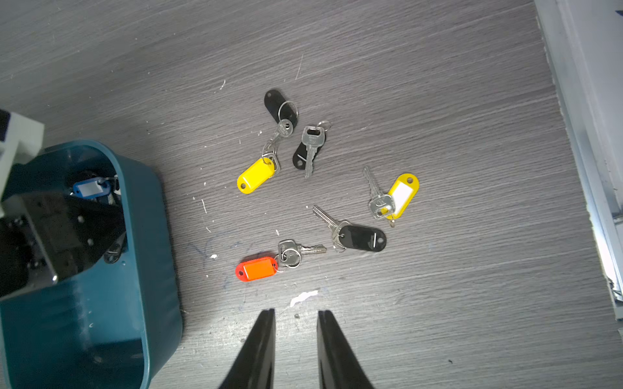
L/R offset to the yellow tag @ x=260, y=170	left 1.9 inches
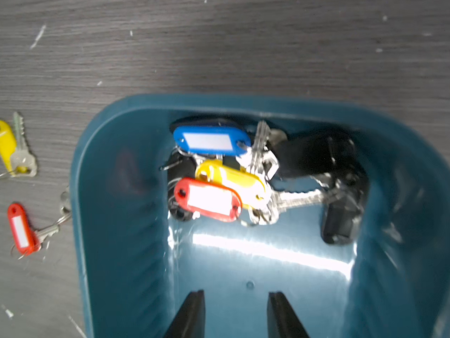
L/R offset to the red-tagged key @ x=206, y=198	left 0.9 inches
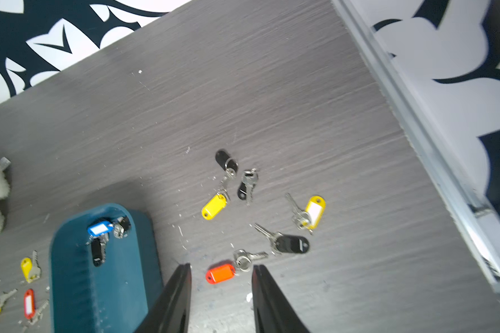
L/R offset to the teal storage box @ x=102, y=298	left 8.8 inches
